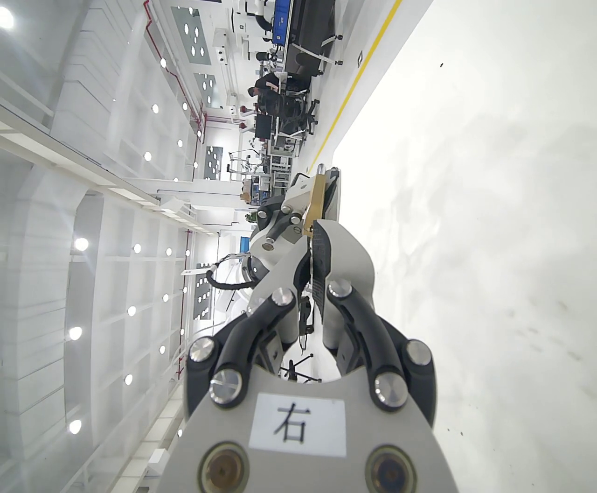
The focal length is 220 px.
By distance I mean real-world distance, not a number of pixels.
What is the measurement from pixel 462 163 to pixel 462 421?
27.2cm

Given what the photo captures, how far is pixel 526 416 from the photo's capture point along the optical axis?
157 mm

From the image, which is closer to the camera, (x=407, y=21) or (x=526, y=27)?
(x=526, y=27)

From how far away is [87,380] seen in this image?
3125mm

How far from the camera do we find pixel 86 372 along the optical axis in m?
3.127

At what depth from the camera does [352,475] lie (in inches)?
1.69

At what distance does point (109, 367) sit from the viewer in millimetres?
3600

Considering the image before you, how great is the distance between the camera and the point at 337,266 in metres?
0.096

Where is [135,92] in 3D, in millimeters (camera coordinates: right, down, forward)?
(-3225, -2741, 4112)

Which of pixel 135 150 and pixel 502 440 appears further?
pixel 135 150

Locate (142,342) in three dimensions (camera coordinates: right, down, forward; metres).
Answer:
(-3.383, 2.340, 4.555)

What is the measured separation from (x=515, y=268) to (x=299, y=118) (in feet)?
14.975

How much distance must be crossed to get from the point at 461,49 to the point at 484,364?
318mm

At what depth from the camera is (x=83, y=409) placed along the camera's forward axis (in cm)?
299.4

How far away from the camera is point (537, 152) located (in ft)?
0.518

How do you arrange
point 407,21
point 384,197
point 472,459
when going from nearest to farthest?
point 472,459, point 384,197, point 407,21

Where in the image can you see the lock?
(316,200)

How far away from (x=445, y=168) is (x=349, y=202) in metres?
0.279
